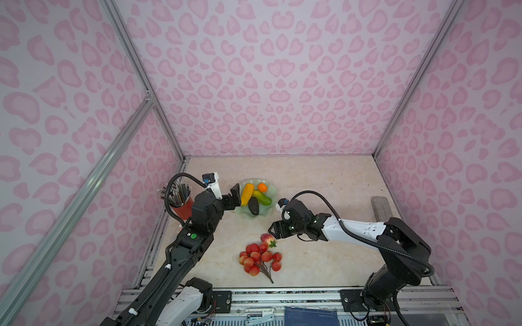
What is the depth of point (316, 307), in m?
0.739
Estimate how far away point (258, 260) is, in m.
0.799
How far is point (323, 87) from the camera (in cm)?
95.5
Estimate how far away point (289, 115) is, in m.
1.065
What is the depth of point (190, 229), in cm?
56.7
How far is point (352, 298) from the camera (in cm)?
74.8
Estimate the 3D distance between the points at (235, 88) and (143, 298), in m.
0.853
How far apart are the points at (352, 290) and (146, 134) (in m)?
1.095
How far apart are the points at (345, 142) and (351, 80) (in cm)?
37.3
